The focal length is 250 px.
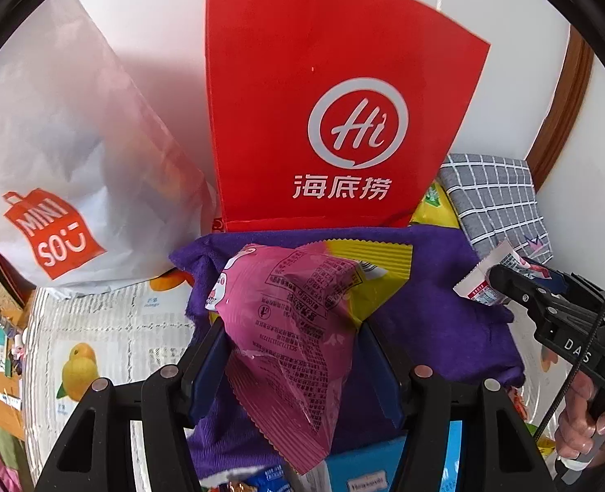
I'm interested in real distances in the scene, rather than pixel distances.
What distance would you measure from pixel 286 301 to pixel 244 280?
0.81 inches

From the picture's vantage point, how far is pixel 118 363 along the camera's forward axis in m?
0.173

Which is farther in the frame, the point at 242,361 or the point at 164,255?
the point at 164,255

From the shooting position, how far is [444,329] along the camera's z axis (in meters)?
0.241

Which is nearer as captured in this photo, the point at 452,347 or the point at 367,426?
the point at 367,426

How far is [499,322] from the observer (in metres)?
0.224

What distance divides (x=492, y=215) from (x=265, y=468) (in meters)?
0.443

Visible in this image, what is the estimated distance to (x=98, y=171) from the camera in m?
0.116

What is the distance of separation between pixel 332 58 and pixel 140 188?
0.163m

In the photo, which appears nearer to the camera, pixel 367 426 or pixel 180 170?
pixel 367 426

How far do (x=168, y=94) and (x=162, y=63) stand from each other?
38mm

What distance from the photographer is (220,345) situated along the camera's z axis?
88mm

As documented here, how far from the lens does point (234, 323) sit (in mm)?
92

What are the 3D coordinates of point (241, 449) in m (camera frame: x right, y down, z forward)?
(-0.042, 0.142, 0.130)

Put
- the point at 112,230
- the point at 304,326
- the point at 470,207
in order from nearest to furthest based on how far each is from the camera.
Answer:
the point at 304,326, the point at 112,230, the point at 470,207

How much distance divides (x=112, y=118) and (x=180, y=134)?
134mm

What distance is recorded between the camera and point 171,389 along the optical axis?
60 millimetres

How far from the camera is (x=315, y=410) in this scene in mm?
86

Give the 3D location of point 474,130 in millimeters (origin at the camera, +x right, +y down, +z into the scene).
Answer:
(292, -198, 321)

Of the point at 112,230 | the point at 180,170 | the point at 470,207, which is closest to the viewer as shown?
the point at 112,230

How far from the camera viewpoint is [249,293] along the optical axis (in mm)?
94

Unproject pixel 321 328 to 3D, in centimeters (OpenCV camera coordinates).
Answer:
(0.8, 3.2, 9.3)

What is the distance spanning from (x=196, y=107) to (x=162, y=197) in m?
0.116
